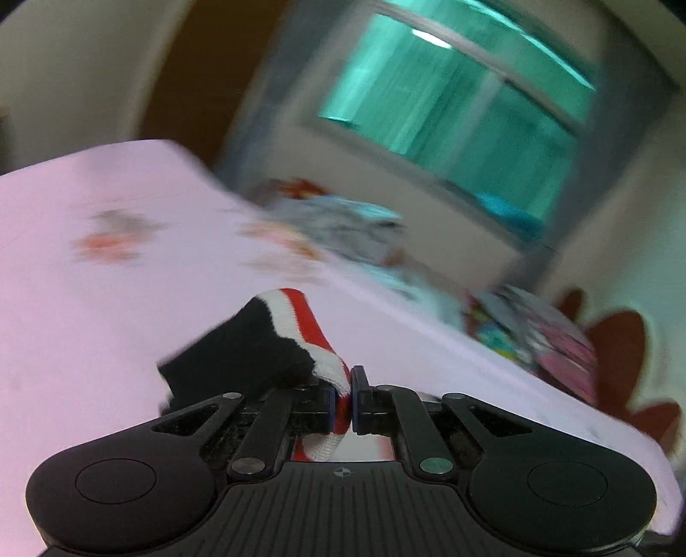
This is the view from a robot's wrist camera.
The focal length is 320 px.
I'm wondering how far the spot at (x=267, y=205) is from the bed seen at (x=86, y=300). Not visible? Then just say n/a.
About 1.143 metres

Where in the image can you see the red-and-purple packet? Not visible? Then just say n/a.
n/a

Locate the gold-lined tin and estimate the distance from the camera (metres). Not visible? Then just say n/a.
n/a

